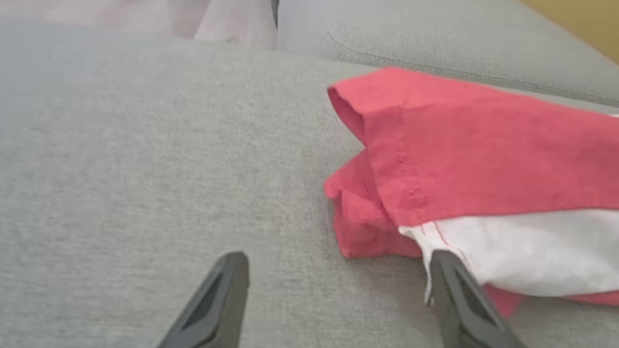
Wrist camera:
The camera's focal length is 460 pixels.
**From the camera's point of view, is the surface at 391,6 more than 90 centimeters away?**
nope

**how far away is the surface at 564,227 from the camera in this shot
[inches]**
7.1 inches

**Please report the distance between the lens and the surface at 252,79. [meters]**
0.325 meters

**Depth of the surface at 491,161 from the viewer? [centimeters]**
18.6 centimeters

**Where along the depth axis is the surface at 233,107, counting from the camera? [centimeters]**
27.8 centimeters

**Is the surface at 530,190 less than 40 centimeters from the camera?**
yep

